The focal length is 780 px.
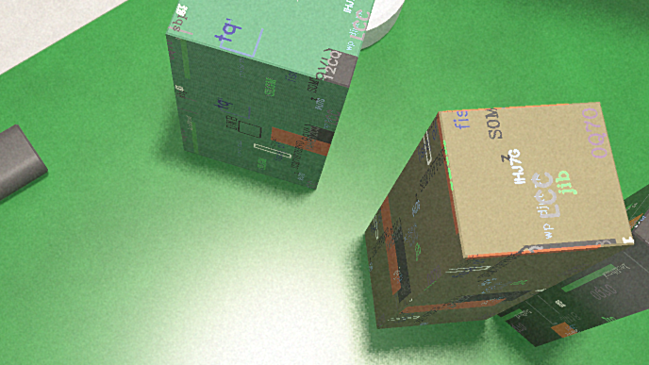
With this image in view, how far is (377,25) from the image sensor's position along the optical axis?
54.6 centimetres

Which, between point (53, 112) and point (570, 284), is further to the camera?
point (53, 112)

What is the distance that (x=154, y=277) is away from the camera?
501 millimetres

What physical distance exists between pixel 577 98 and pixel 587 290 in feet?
0.70

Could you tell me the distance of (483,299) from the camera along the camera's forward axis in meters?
0.43

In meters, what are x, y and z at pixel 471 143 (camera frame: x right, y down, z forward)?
(0.063, -0.017, 0.336)

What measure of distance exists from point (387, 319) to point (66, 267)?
209mm

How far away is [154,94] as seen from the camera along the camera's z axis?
0.54 m

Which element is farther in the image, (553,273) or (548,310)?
(548,310)

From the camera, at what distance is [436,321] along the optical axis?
498 millimetres

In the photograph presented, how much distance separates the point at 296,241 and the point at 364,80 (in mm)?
131

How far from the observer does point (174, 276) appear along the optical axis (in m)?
0.50

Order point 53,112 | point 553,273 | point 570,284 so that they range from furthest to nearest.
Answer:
point 53,112 > point 570,284 > point 553,273

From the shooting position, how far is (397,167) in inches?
21.50

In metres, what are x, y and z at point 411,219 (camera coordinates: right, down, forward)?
(0.044, 0.019, 0.398)

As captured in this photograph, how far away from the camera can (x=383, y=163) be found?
546 millimetres

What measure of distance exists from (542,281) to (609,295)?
0.109 ft

